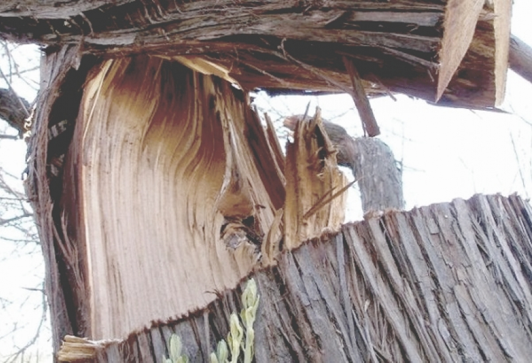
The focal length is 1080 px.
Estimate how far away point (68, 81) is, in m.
1.385
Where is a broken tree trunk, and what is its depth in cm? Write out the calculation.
Location: (160, 192)
Endpoints: (30, 199), (343, 179)
Span in the image = √((343 − 30)² + (199 − 179)²) = 314 px
Real span ≈ 40.6 cm
Distance from the camera = focal length × real span / span in the image = 1080 × 40.6 / 314 = 139.6 cm
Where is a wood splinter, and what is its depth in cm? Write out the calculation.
Location: (362, 100)
Endpoints: (344, 55), (373, 136)
Span in the image = √((373 − 344)² + (136 − 55)²) = 86 px
Real span ≈ 9.4 cm
Distance from the camera = focal length × real span / span in the image = 1080 × 9.4 / 86 = 118.0 cm
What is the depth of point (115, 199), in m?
1.373
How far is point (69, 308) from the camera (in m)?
1.318
